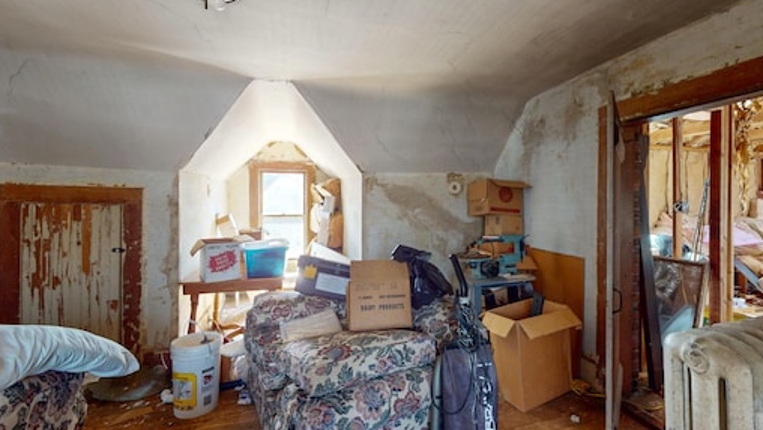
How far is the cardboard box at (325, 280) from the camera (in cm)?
219.7
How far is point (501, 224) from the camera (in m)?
3.053
